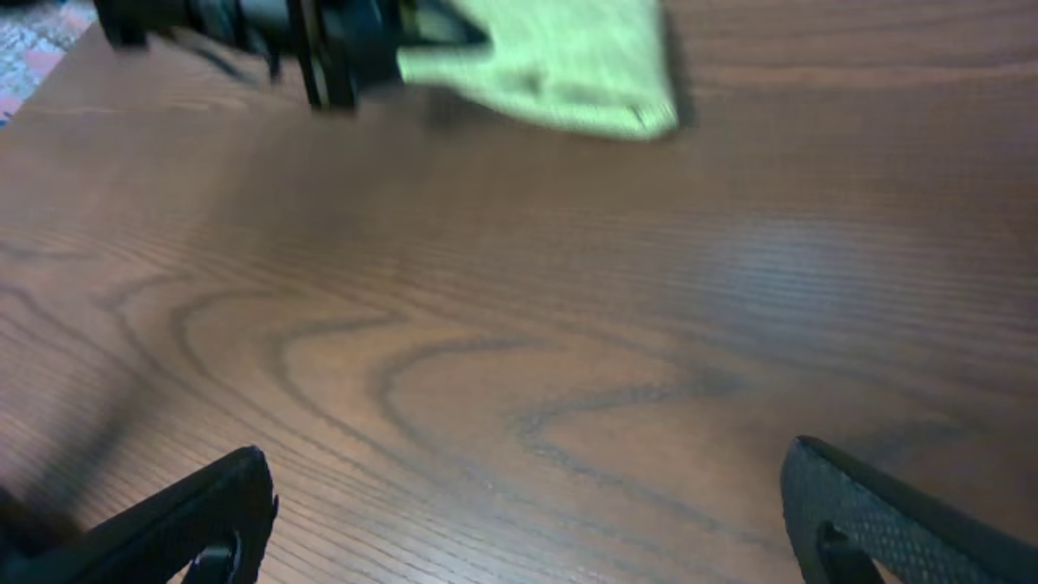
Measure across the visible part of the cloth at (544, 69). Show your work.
Physical size ~ 16.0 cm
Opposite edges: (401, 69), (665, 69)
Size in the image = 665 - 401 = 264 px
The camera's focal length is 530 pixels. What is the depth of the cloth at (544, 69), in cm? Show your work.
Distance from the camera = focal length * physical size / size in the image = 530 * 16.0 / 264 = 32.1 cm
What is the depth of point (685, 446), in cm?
23.8
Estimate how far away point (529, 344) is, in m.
0.288
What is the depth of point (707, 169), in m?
0.299
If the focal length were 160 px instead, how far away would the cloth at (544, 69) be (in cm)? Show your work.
Distance from the camera = focal length * physical size / size in the image = 160 * 16.0 / 264 = 9.7 cm
